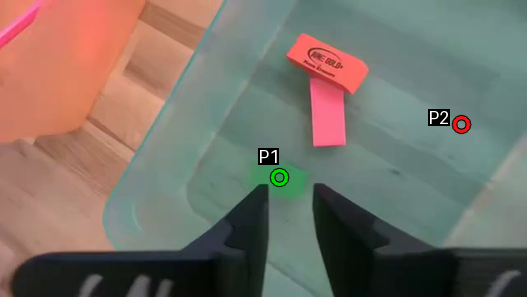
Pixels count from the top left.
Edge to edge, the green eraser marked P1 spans 0.9in.
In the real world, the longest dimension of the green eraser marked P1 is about 1.5in.
